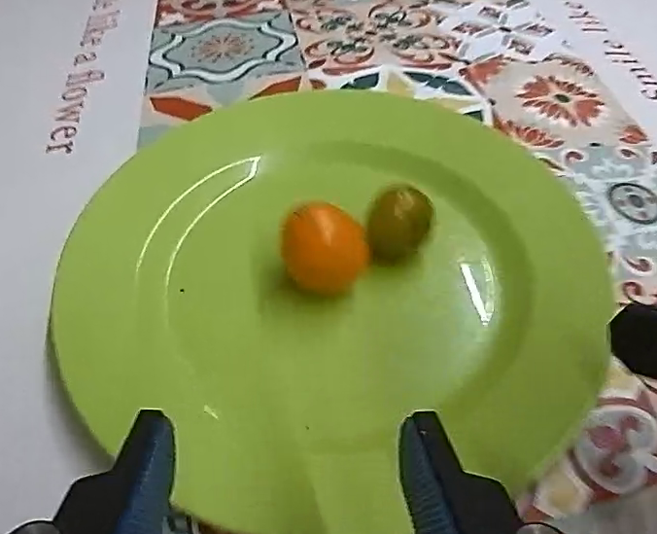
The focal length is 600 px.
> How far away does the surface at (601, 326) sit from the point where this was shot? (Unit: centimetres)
around 20.3 cm
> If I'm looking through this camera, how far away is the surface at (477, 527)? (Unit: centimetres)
around 8.1 cm
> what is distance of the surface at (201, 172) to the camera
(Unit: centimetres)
around 26.4 cm
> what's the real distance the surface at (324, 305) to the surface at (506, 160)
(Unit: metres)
around 0.111 m
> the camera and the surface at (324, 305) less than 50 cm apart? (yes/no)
yes
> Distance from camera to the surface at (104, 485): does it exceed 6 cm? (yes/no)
yes
